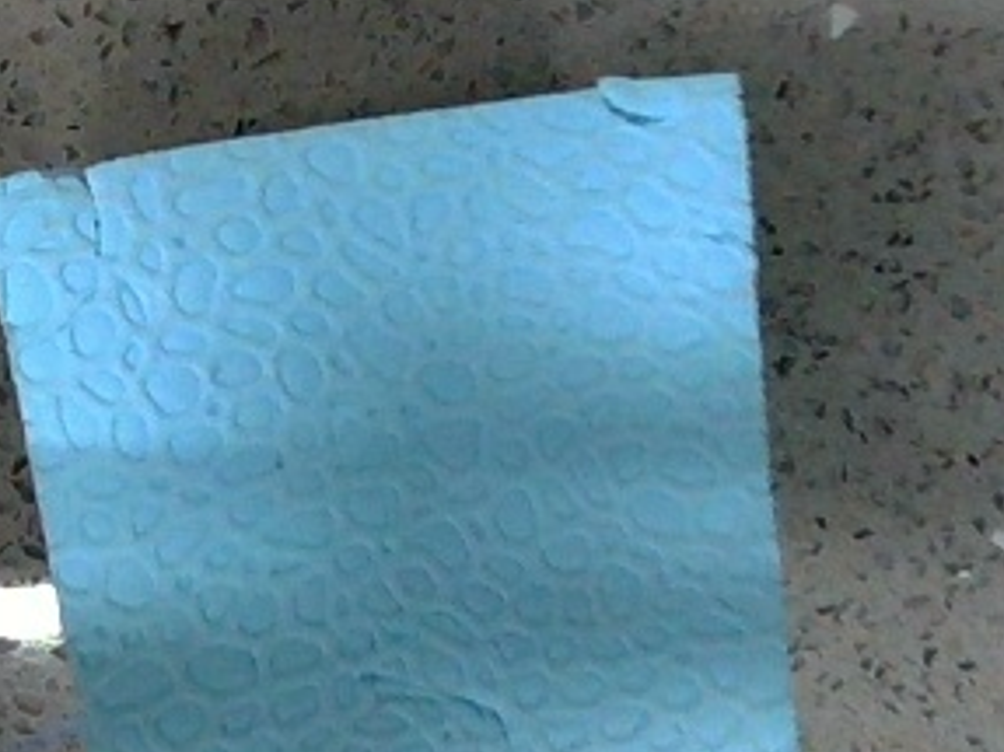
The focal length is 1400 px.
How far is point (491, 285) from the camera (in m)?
0.104
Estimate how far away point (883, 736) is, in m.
0.174
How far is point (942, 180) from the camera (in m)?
0.172
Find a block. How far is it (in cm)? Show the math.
Location: (393, 396)
Opposite edges: (49, 553), (764, 436)
Size in pixels = √((764 − 49)² + (553 − 436)²) = 725 px
Physical size ≈ 5.4 cm
Distance = focal length × physical size / size in pixels = 1400 × 5.4 / 725 = 10.4 cm
